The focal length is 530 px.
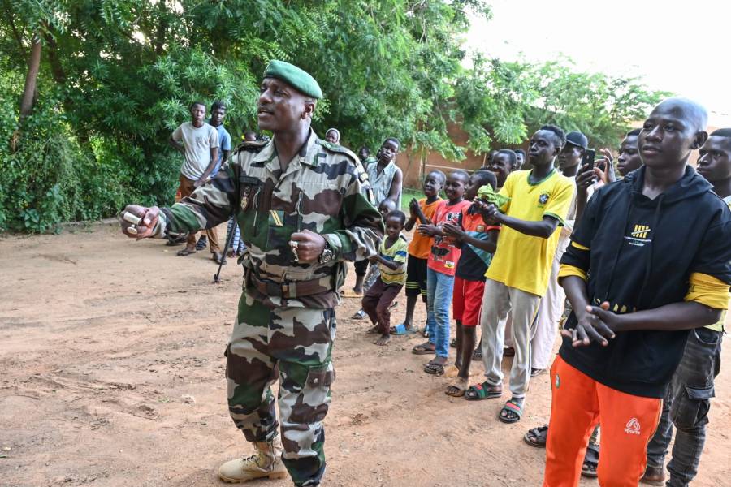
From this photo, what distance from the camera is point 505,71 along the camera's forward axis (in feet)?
52.5

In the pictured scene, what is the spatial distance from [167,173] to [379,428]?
29.4ft

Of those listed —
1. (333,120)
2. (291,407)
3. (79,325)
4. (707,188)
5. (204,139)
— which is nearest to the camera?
(707,188)

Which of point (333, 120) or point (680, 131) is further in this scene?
point (333, 120)

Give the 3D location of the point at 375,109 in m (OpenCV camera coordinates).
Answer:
(0.26, -3.36, 13.32)

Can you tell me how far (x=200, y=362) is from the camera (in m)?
4.61

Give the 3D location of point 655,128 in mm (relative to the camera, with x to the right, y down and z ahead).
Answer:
(1210, -479, 2207)

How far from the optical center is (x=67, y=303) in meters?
5.73

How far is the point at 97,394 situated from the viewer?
3.85m

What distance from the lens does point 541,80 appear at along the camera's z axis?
2033 centimetres

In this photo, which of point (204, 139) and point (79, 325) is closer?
point (79, 325)

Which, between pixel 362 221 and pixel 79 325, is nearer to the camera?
pixel 362 221

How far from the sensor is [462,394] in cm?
444

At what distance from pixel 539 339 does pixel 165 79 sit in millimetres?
7718

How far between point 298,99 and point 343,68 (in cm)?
967

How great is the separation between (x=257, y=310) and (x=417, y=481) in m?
1.47

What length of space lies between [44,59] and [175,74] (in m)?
2.78

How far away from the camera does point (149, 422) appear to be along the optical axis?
355cm

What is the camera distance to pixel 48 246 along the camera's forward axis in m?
8.16

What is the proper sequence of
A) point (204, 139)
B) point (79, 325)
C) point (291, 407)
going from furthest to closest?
point (204, 139)
point (79, 325)
point (291, 407)

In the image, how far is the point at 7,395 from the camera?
145 inches

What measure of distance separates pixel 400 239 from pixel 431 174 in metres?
0.78

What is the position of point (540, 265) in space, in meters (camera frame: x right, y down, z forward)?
(1.27, 0.16, 3.84)
